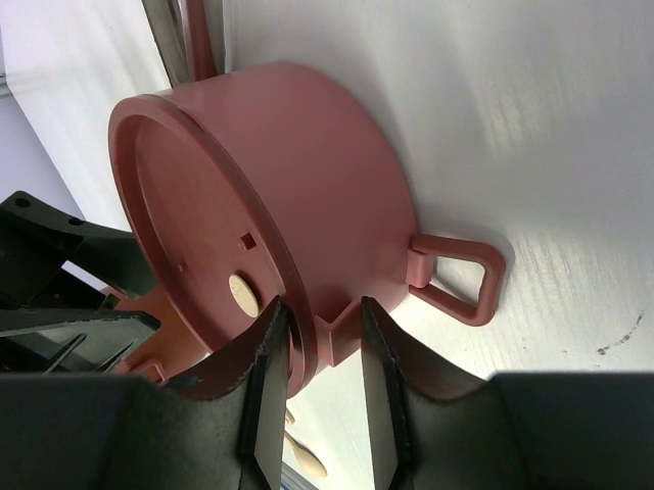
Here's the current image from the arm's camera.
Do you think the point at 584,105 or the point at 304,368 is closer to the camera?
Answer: point at 584,105
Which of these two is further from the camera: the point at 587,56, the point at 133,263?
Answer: point at 133,263
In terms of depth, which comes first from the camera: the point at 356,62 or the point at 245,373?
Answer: point at 245,373
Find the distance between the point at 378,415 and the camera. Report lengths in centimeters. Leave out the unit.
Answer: 8.4
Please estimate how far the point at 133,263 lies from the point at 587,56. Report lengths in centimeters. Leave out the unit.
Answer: 26.2
